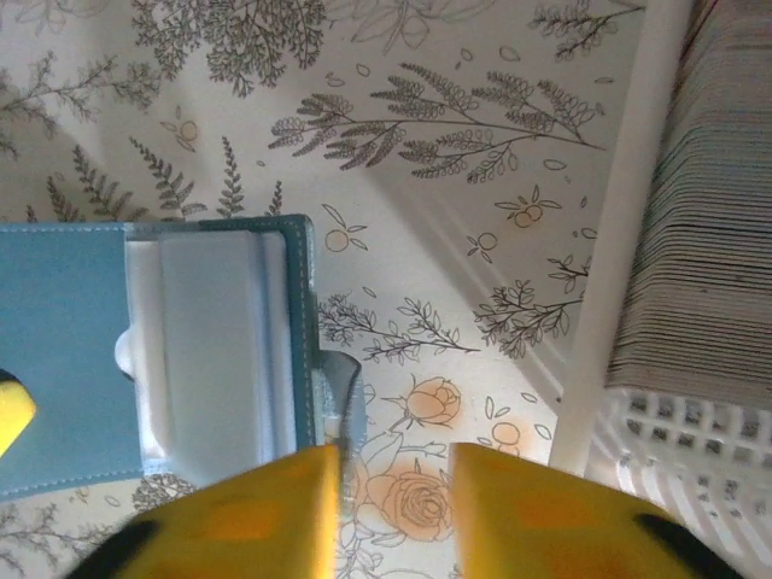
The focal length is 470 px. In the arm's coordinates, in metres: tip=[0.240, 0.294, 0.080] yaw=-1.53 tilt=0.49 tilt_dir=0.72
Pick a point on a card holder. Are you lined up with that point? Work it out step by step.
Card holder: at (70, 276)
Spot straight below the gripper: (458, 381)
Offset right in the image ≈ -0.130 m
Offset up in the image ≈ 0.038 m
Image right, in the arm's axes = (cos(yaw), sin(yaw)) = (cos(-1.53), sin(-1.53)) = (0.041, -0.999)
Image up, in the arm's axes = (-sin(yaw), cos(yaw)) = (0.999, 0.041)
Move = offset right · image right + offset up · image up = -0.130 · (0.041, -0.999) + 0.038 · (0.999, 0.041) = (0.033, 0.131) m
Goal = tip + move = (0.240, 0.294) + (0.033, 0.131) = (0.273, 0.425) m
Distance to move = √(0.033² + 0.131²) = 0.135 m
Lined up (within 0.02 m)? 0.135 ≥ 0.02, so no
